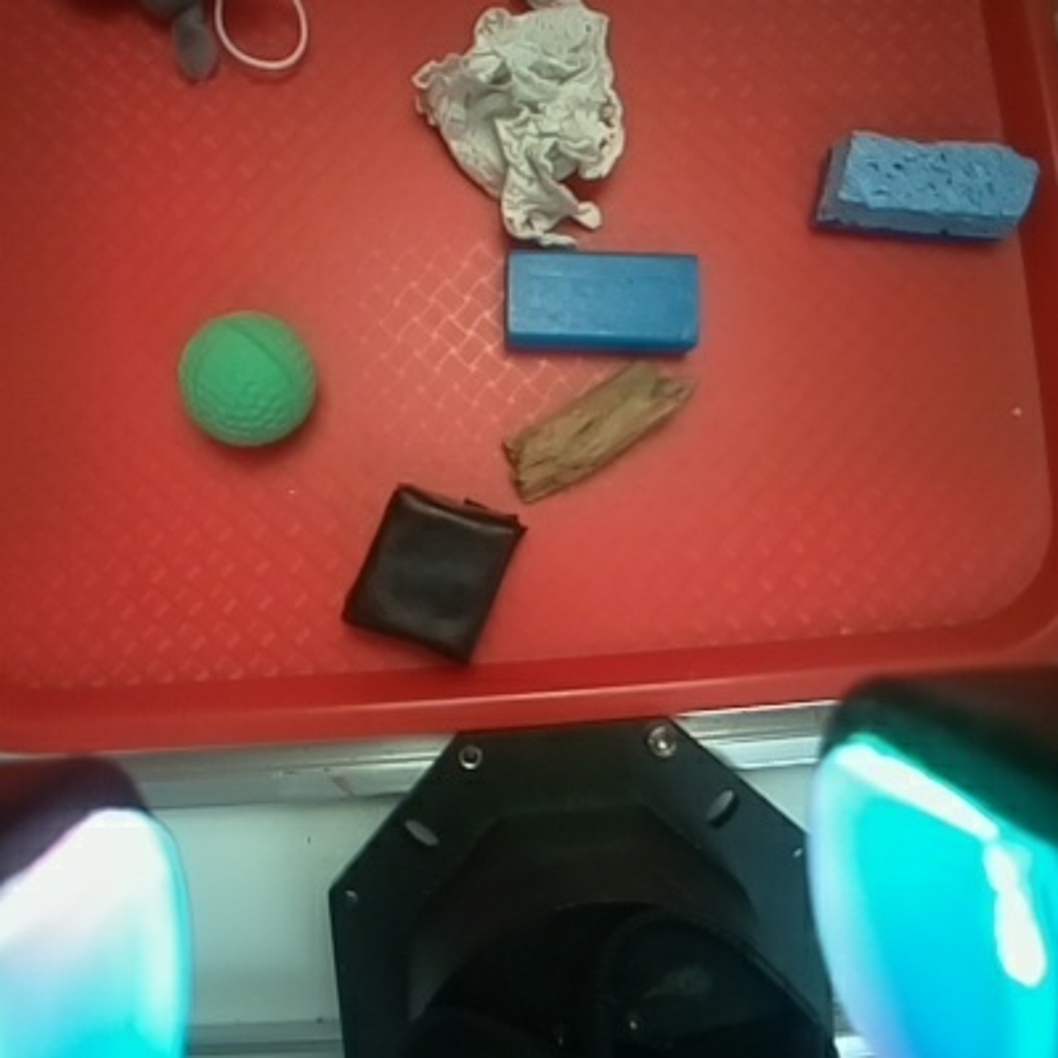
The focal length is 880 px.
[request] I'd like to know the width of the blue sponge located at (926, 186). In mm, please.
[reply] 30 millimeters
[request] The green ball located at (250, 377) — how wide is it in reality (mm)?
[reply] 41 millimeters
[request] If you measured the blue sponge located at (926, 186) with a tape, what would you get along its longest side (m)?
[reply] 0.068 meters
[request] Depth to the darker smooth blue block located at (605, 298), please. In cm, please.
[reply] 27.9 centimeters
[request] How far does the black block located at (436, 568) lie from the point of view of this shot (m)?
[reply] 0.268 meters
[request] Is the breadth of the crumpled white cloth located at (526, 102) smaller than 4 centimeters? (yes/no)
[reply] No
